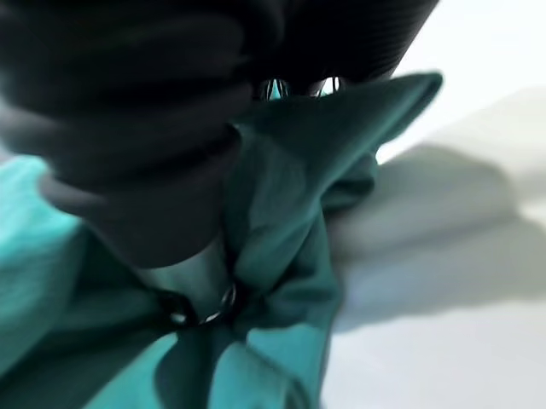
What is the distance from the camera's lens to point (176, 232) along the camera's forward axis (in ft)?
0.249

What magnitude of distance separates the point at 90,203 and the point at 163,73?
0.037 m

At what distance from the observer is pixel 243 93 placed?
0.206 feet

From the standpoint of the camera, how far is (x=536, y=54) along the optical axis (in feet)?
0.486

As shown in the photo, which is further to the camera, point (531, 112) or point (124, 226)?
point (531, 112)

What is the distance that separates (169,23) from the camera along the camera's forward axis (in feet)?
0.140

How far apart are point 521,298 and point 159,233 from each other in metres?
0.150

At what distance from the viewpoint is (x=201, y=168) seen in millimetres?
65

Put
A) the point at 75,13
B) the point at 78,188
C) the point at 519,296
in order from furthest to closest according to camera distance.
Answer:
the point at 519,296 → the point at 78,188 → the point at 75,13

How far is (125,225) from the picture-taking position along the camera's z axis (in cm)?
7.1

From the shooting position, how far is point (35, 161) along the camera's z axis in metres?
0.109

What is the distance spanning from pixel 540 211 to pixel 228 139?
0.509 ft

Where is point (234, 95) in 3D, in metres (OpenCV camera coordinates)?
(-0.008, -0.028, 0.061)

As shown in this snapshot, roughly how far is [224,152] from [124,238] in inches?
1.50

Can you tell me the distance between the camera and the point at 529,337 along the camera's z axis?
103 millimetres

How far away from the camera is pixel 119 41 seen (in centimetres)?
4.2

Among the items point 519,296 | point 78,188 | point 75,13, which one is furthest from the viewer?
point 519,296

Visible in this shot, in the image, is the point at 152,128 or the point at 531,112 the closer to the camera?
the point at 152,128

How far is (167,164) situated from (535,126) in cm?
18.9

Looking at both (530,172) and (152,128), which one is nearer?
(152,128)

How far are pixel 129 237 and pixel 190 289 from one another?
0.080 feet

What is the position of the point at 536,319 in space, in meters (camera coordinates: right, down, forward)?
(0.113, 0.044, 0.105)

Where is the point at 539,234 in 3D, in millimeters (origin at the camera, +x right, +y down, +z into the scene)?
(128, 9, 118)
